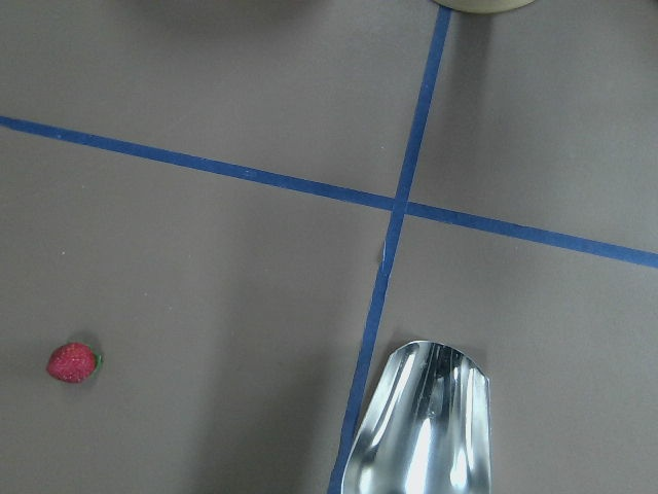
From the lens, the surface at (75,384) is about 38.1 centimeters away.
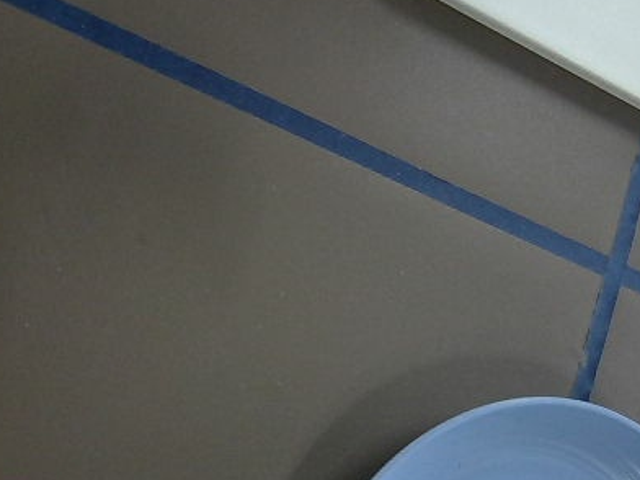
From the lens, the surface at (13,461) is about 26.5 centimeters away.
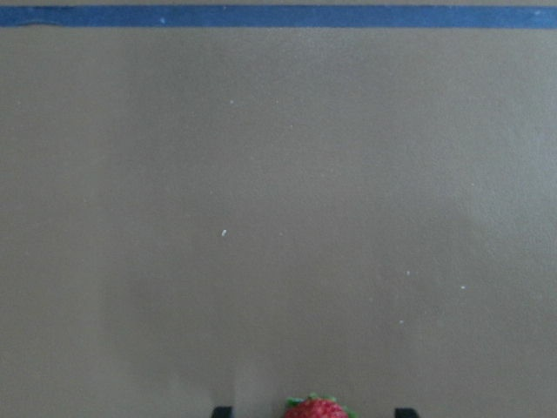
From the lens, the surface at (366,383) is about 16.6 centimeters away.
